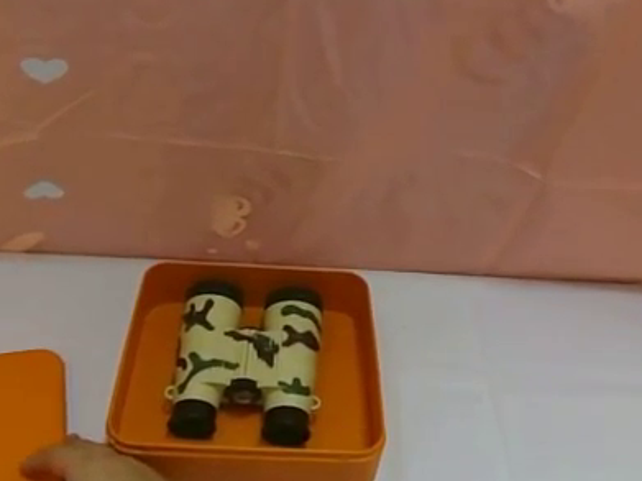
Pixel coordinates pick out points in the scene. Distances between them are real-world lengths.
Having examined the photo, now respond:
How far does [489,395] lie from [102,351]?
1.010ft

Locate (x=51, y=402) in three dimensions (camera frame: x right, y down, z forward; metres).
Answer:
(-0.199, 0.131, 0.588)

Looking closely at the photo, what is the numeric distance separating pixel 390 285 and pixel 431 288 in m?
0.04

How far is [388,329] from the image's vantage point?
691 millimetres

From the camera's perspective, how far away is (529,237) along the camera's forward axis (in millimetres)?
698

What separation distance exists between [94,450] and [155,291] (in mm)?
175

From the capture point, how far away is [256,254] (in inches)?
28.14

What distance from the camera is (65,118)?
569 millimetres

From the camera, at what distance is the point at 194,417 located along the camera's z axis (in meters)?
0.57

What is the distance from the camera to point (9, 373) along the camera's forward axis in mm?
600

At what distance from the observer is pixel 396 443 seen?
1.969 feet

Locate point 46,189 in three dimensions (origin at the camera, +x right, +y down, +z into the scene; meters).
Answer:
(-0.227, -0.047, 0.636)

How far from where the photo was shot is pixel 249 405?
1.928 feet

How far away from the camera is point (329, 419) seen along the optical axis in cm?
61.2

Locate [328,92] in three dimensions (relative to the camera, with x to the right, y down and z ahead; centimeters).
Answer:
(0.5, -11.9, 55.2)
